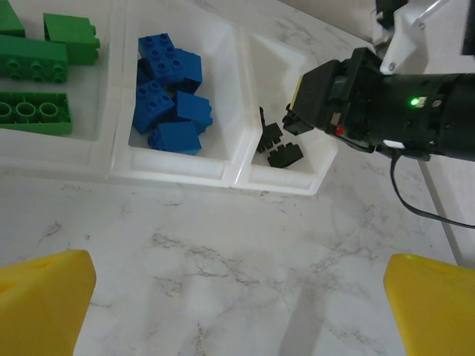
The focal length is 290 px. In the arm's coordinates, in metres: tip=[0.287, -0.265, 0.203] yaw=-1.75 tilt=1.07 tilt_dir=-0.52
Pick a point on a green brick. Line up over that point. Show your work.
Green brick: pixel (40, 61)
Going straight down, the gripper lands at: (121, 296)
Error right in the image ~ -0.108 m
Error up in the image ~ 0.182 m
Image right, in the arm's axes = (cos(yaw), sin(yaw)) = (cos(-1.75), sin(-1.75)) = (-0.178, -0.984)
Image up, in the arm's axes = (-sin(yaw), cos(yaw)) = (0.984, -0.178)
Move = error right * image right + error up * image up = -0.108 * (-0.178, -0.984) + 0.182 * (0.984, -0.178) = (0.198, 0.074) m
New position = tip + move = (0.287, -0.265) + (0.198, 0.074) = (0.485, -0.191) m
Length of the move = sqrt(0.198**2 + 0.074**2) = 0.211 m
Lined up before moving (within 0.02 m)? 0.211 >= 0.02, so no
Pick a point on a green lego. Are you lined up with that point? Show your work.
Green lego: pixel (73, 31)
Going straight down, the gripper lands at: (121, 296)
Error right in the image ~ -0.093 m
Error up in the image ~ 0.223 m
Image right, in the arm's axes = (cos(yaw), sin(yaw)) = (cos(-1.75), sin(-1.75)) = (-0.178, -0.984)
Image up, in the arm's axes = (-sin(yaw), cos(yaw)) = (0.984, -0.178)
Move = error right * image right + error up * image up = -0.093 * (-0.178, -0.984) + 0.223 * (0.984, -0.178) = (0.236, 0.052) m
New position = tip + move = (0.287, -0.265) + (0.236, 0.052) = (0.523, -0.213) m
Length of the move = sqrt(0.236**2 + 0.052**2) = 0.242 m
Lined up (within 0.02 m)? 0.242 >= 0.02, so no
